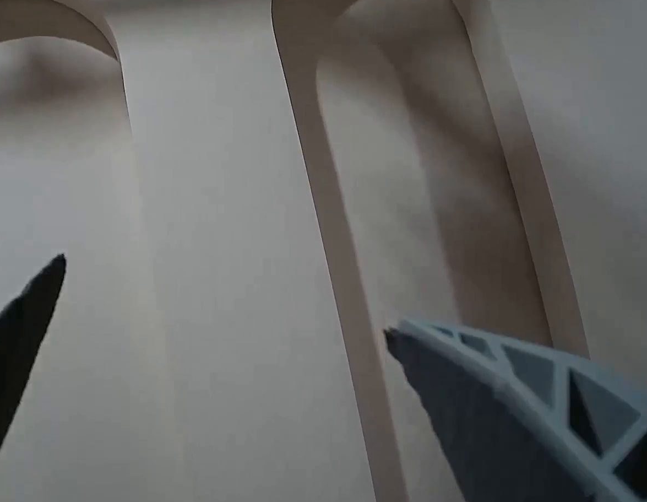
### Straight-line distance, the spot at pixel 431,223 to the spot at pixel 171,420 (feet)?
It's about 3.5 feet.

### Need depth of the spot at pixel 348,397 from the camera. [feet]
5.3 feet.

### Estimate depth: the spot at pixel 375,473. [feet]
5.9 feet.

### Checking: how far is the spot at pixel 559,208 from my camera right now (feet)?
It's about 6.0 feet away.

